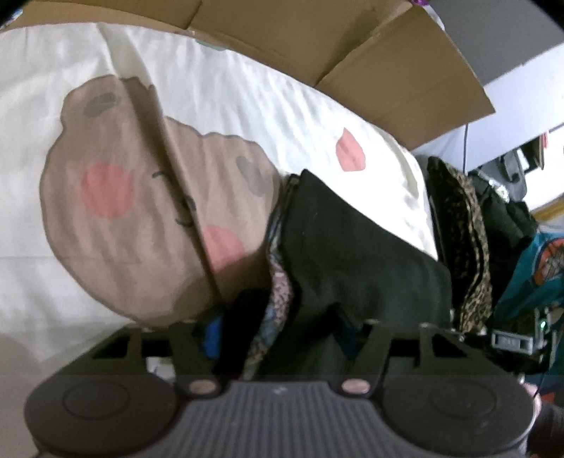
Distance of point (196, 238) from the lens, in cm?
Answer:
It's about 15.3 cm away.
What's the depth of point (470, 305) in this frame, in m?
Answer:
Roughly 0.317 m.
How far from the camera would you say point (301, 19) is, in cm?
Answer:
I'd say 21.4 cm.
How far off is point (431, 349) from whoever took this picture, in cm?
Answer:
Depth: 6.9 cm.
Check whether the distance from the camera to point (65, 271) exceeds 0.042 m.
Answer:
yes
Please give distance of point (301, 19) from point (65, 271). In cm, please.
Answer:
Approximately 32.0 cm.
